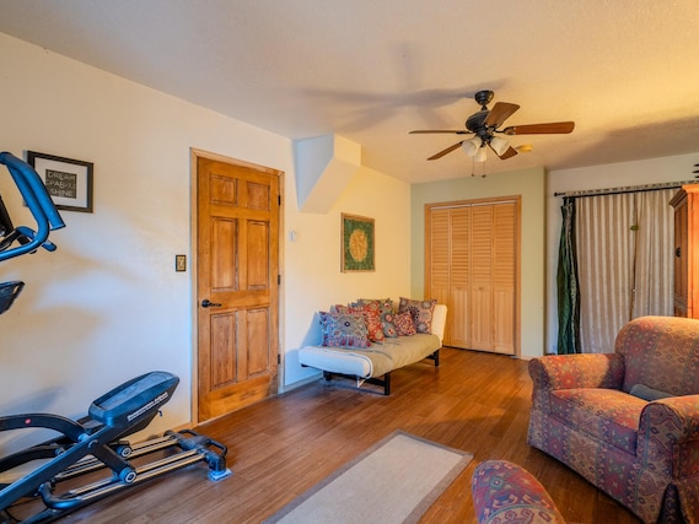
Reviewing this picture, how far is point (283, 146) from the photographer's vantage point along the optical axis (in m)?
3.52

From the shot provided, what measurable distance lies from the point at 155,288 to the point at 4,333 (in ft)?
2.66

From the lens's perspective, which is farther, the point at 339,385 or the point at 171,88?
the point at 339,385

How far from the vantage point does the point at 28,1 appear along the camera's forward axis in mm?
1704

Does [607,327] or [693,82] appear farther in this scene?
[607,327]

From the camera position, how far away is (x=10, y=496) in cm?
155

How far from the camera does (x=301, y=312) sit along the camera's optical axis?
12.3ft

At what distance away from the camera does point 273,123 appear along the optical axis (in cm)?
316

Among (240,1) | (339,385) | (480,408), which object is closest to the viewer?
(240,1)

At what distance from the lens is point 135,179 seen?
250 cm

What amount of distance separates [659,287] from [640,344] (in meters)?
2.30

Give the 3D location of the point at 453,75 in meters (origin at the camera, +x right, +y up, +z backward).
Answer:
(0.67, 1.20, -2.28)

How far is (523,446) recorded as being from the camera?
2.45 metres

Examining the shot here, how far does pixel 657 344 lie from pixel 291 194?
3.16 meters

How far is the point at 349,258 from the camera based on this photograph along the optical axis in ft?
14.4

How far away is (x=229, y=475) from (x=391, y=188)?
4.09 meters

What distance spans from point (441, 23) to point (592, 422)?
232 cm

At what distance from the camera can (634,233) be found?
418 centimetres

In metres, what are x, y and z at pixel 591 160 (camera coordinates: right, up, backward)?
(2.92, 1.23, -4.25)

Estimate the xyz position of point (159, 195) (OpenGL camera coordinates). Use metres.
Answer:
(-1.38, 0.48, -2.62)

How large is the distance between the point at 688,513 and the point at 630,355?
1039 millimetres

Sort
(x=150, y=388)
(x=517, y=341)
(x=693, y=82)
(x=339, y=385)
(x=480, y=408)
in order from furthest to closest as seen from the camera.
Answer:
1. (x=517, y=341)
2. (x=339, y=385)
3. (x=480, y=408)
4. (x=693, y=82)
5. (x=150, y=388)

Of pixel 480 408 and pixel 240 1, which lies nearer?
pixel 240 1
